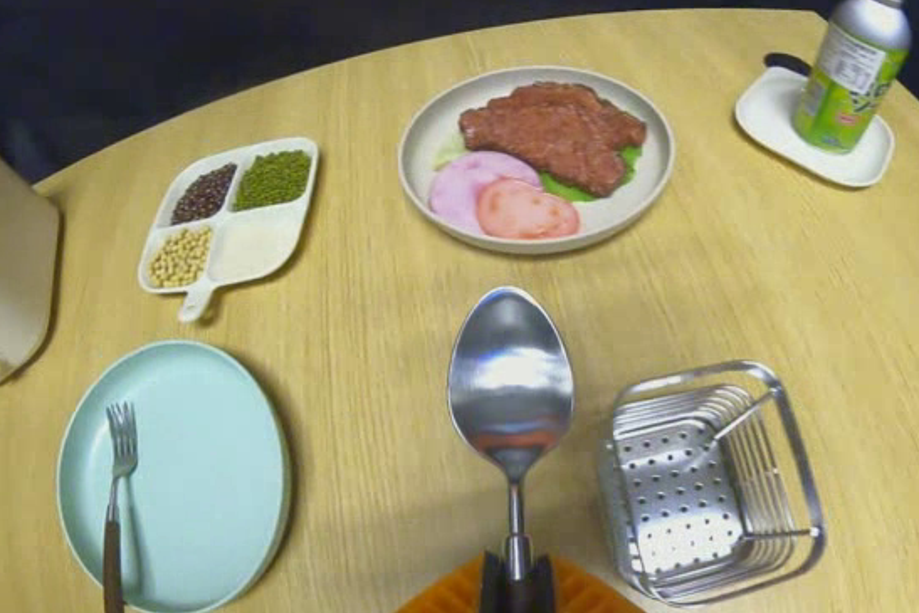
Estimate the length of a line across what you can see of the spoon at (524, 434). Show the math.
True size ≈ 2.9 cm
Edges: (461, 434), (563, 434)
Size in the image = 563 - 461 = 102 px
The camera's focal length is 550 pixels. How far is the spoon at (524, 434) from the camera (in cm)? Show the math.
Distance = focal length × true size / size in the image = 550 × 2.9 / 102 = 15.6 cm
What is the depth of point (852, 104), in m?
0.309
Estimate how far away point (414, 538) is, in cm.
28.8
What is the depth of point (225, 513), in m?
0.293
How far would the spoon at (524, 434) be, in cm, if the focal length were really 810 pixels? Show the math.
Distance = focal length × true size / size in the image = 810 × 2.9 / 102 = 23.0 cm
